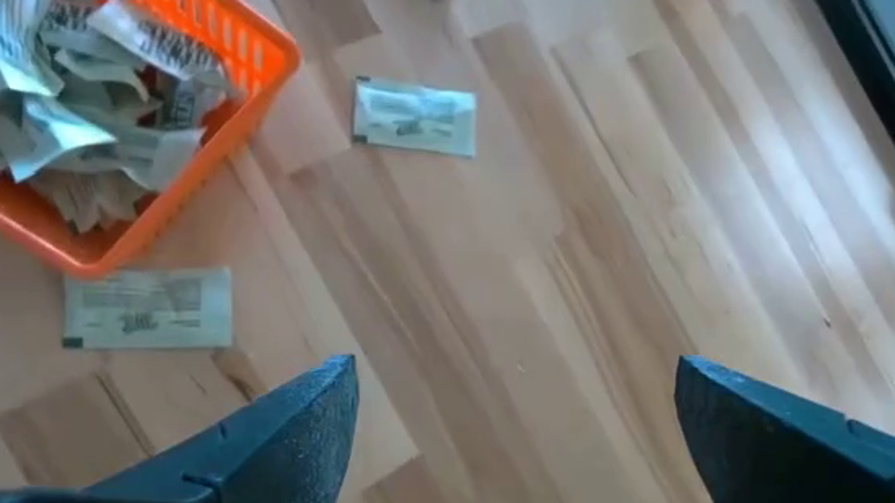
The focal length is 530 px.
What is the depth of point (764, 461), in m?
0.079
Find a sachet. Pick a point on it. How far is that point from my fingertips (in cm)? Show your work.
Where the fingertips would meet: pixel (525, 376), depth ~ 10.9 cm
Sachet: pixel (147, 310), depth ~ 21.9 cm
Forward = object depth - fingertip depth = 21.9 - 10.9 = 11.0 cm
Right of the fingertips ~ -14.6 cm
Down from the fingertips ~ -0.8 cm
Distance = sqrt(forward**2 + right**2 + down**2) = sqrt(11.0**2 + (-14.6)**2 + (-0.8)**2) = 18.3 cm
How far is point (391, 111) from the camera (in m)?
0.267
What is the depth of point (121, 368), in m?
0.213
